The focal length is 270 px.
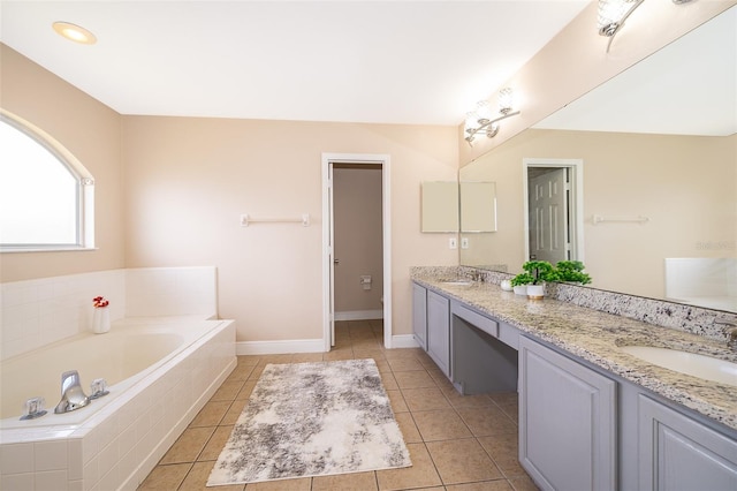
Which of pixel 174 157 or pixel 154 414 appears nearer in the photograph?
pixel 154 414

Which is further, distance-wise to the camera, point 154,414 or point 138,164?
point 138,164

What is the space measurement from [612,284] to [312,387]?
2102mm

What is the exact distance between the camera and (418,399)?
2041 millimetres

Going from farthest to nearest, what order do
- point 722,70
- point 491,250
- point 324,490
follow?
point 491,250 → point 324,490 → point 722,70

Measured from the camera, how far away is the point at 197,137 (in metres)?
2.77

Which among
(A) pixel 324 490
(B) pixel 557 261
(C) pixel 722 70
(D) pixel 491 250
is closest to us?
(C) pixel 722 70

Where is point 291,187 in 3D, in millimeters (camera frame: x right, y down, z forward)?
(-808, -614, 2871)

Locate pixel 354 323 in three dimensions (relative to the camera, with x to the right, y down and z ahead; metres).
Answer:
(-0.22, 1.16, 4.07)

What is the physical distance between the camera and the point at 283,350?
9.44ft

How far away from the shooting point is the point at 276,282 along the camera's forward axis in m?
2.88

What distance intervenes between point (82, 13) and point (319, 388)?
2804 mm

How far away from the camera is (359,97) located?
242cm

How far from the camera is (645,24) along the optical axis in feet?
4.02

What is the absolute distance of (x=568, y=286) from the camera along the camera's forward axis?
65.6 inches

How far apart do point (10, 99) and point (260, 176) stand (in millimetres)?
1618

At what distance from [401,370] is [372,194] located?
2695 mm

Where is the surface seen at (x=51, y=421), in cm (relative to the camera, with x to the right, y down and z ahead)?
(-134, 74, 115)

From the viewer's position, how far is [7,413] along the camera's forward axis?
1.53 metres

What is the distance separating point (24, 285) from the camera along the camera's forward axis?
1803 mm

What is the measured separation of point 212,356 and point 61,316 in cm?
112

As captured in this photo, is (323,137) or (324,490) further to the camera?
(323,137)

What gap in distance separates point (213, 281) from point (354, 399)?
1830 millimetres
